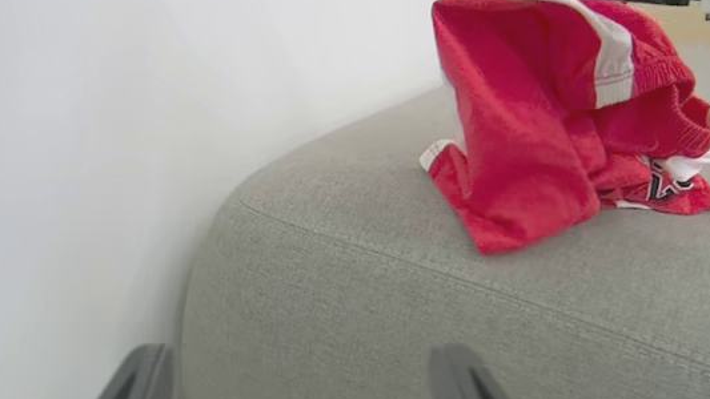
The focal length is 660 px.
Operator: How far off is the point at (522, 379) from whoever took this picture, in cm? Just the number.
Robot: 36.8
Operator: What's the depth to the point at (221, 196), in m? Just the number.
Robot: 0.571
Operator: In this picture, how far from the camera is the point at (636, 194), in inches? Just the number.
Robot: 16.5
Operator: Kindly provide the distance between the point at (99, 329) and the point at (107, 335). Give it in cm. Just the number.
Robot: 1.3
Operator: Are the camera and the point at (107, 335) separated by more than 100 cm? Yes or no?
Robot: no
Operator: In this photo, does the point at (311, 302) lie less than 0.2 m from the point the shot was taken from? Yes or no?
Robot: no
